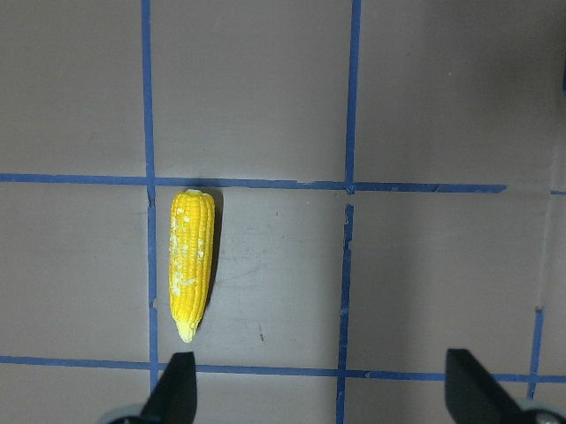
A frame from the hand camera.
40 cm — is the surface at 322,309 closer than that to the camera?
No.
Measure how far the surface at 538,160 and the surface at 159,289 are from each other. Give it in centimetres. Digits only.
47.5
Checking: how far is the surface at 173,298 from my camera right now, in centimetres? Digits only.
47.1
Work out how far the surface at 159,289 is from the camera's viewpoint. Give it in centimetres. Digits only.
51.3
